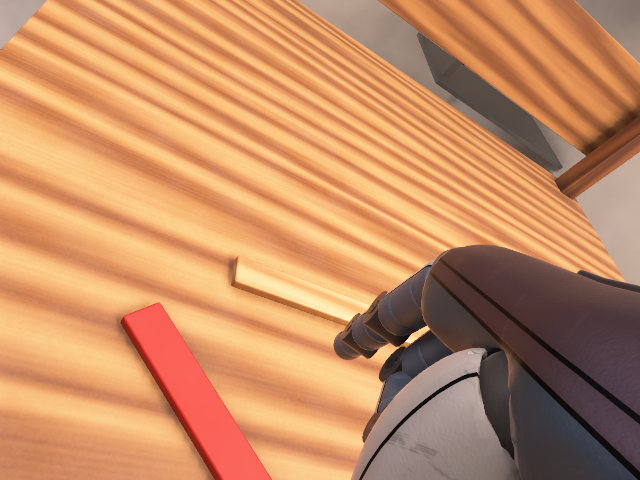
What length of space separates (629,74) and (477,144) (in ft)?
1.284

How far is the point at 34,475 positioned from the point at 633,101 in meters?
1.336

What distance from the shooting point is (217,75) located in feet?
1.934

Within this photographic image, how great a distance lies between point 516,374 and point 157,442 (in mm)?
283

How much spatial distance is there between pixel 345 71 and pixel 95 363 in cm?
69.7

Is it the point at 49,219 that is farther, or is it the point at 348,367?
the point at 348,367

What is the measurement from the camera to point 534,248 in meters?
0.868

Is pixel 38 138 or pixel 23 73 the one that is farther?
pixel 23 73

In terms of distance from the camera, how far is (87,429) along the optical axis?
0.903 feet

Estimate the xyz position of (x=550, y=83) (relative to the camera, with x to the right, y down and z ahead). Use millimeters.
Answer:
(532, -362, 1077)

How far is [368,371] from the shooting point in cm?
43.5

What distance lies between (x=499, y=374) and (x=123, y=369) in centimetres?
29.1

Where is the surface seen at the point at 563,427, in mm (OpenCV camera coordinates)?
(29, 22, 56)

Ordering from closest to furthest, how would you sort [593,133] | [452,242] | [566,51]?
[452,242] → [566,51] → [593,133]

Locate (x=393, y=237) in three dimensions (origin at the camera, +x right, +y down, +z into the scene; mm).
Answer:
(95, -3, 602)

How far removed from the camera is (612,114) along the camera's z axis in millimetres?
1144

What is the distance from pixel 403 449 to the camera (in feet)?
0.244

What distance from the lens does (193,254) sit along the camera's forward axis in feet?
1.306

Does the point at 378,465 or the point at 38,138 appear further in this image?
the point at 38,138

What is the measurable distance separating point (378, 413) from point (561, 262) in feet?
2.944

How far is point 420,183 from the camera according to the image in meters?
0.748

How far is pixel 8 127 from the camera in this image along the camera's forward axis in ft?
1.204

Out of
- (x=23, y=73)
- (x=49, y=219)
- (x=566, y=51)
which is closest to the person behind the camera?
(x=49, y=219)
